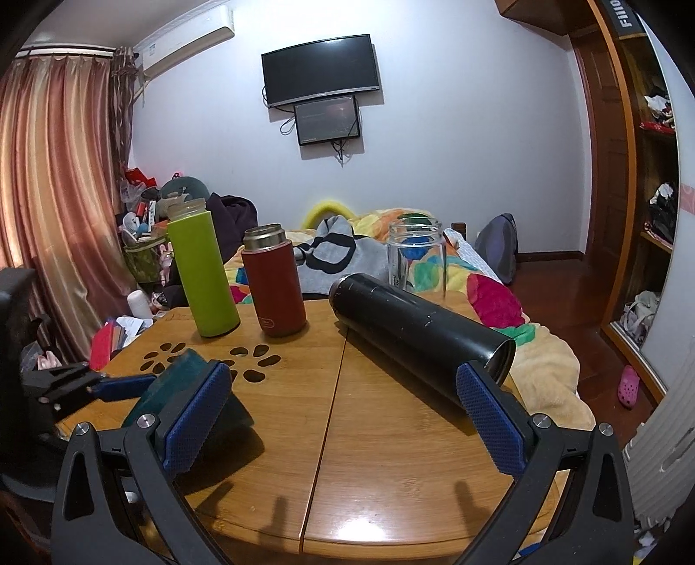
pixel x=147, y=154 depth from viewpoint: 1.66 m
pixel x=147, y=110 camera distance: 1.47 m
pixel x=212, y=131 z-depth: 1.58 m
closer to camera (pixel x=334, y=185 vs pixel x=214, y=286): Pixel x=214, y=286
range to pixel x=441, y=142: 1.51 m
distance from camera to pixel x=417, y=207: 1.74 m
